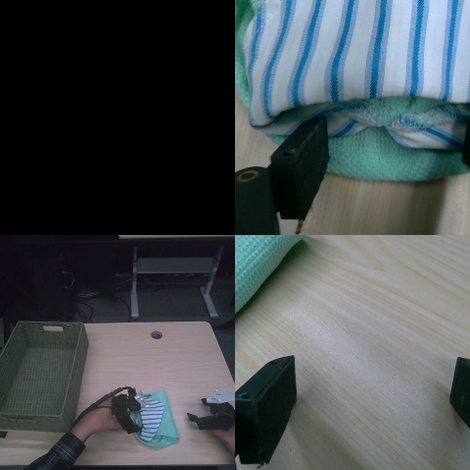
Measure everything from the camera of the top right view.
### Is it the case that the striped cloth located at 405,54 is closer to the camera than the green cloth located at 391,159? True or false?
True

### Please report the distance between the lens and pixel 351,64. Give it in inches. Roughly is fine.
About 3 inches

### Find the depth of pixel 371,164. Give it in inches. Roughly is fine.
About 4 inches

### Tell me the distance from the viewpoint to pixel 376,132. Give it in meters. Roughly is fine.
About 0.10 meters

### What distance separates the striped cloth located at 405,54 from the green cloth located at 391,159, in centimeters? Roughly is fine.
About 5 centimeters

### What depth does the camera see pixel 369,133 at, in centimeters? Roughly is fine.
About 10 centimeters

